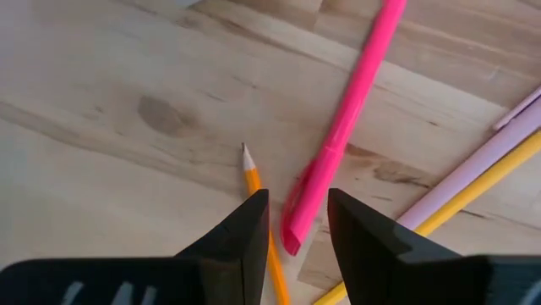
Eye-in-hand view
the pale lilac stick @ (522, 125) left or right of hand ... Right
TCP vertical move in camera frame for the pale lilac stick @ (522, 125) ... Up
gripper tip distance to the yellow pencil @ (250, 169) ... 1.9 inches
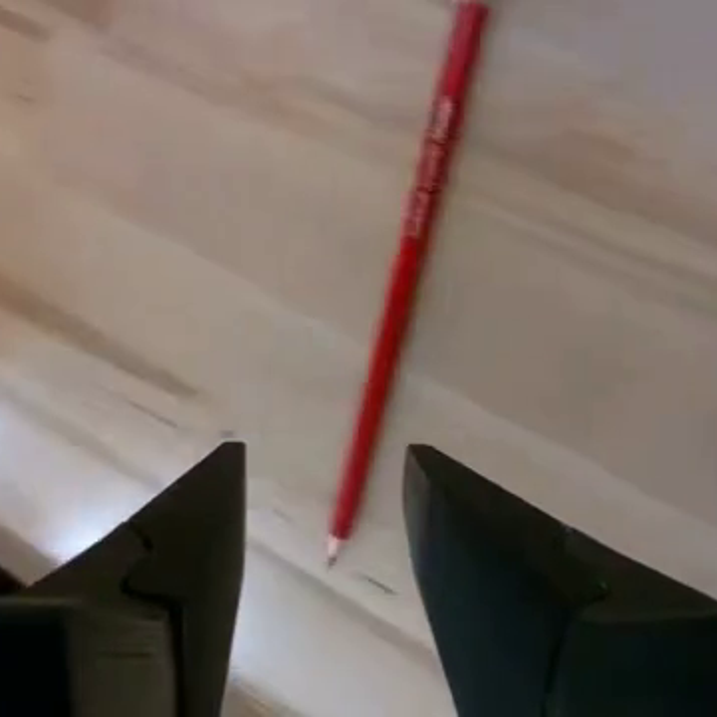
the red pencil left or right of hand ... Right
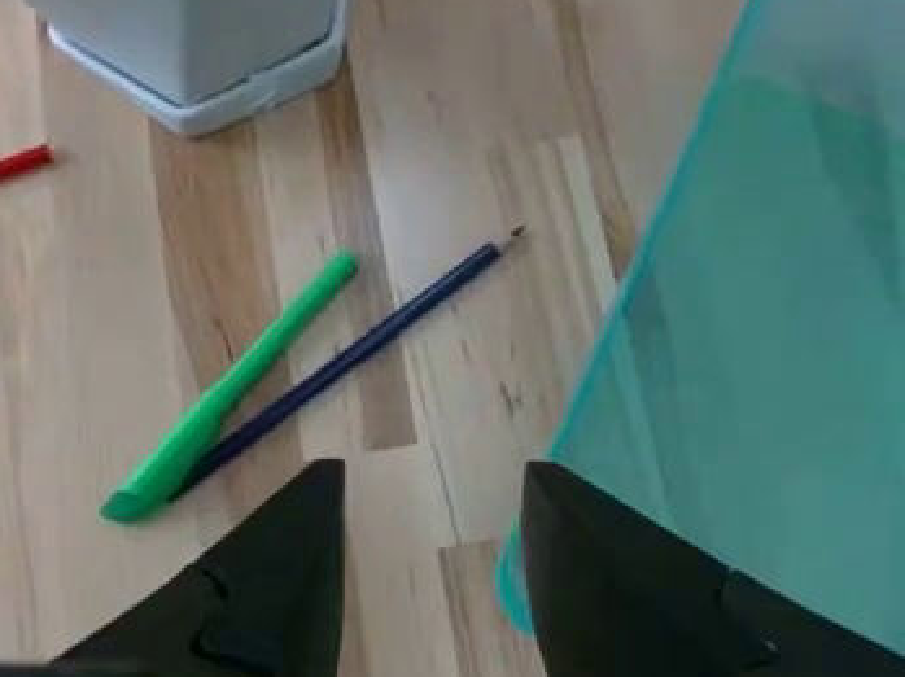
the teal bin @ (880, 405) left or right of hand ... Right
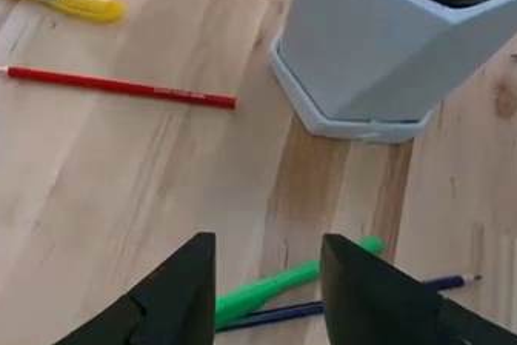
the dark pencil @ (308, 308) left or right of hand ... Right
